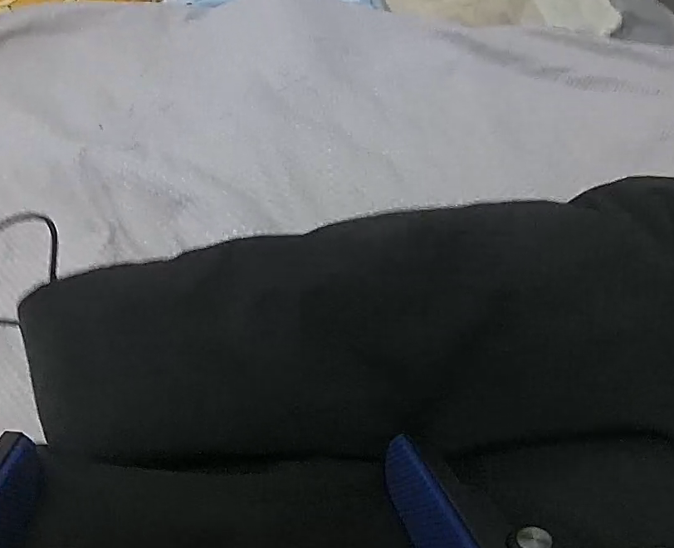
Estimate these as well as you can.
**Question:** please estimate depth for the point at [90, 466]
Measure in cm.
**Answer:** Measured from the camera, the point at [90, 466] is 10.7 cm away.

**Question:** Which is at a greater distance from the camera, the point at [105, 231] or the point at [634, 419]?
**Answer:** Comparing how far the point at [105, 231] and the point at [634, 419] are from the camera, the farther is the point at [105, 231].

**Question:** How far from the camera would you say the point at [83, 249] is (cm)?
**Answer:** The estimated depth of the point at [83, 249] from the camera is 30.6 cm.

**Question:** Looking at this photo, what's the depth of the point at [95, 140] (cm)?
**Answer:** From the viewpoint of this photo, the point at [95, 140] is 38.1 cm away.

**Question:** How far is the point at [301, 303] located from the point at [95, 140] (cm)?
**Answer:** The estimated distance from the point at [95, 140] to the point at [301, 303] is 34.3 cm.

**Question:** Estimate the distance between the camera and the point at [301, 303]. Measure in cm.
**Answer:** Seen from the camera, the point at [301, 303] lies at a depth of 12.1 cm.

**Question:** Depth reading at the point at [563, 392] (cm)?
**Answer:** Relative to the camera, the point at [563, 392] sits at a depth of 11.7 cm.

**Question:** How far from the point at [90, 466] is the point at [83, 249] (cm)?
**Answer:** The Euclidean distance from the point at [83, 249] to the point at [90, 466] measures 23.4 cm.

